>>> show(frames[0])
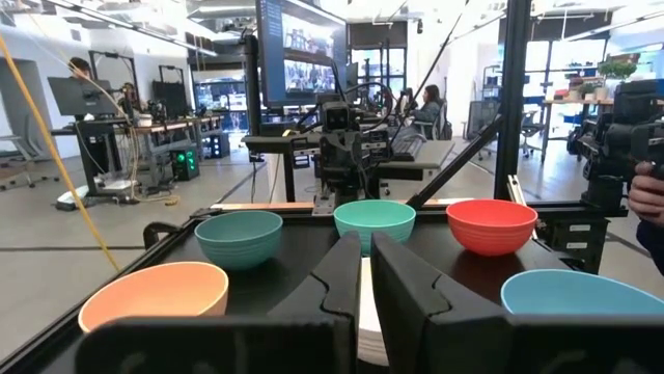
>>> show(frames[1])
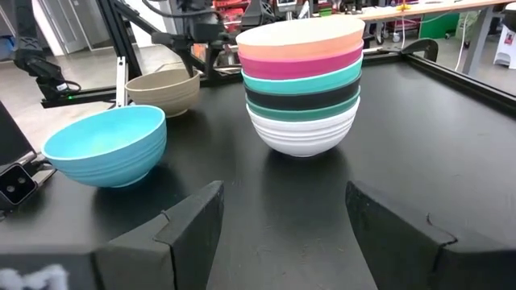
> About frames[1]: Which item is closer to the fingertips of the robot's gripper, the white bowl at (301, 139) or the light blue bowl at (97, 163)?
the white bowl
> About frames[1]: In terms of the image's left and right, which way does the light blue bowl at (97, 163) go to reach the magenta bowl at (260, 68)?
right
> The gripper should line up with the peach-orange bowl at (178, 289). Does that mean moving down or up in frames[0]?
down
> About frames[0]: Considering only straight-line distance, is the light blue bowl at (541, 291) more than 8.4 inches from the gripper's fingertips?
yes
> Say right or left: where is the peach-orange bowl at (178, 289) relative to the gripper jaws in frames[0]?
left
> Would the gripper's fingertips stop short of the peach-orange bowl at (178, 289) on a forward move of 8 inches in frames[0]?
yes
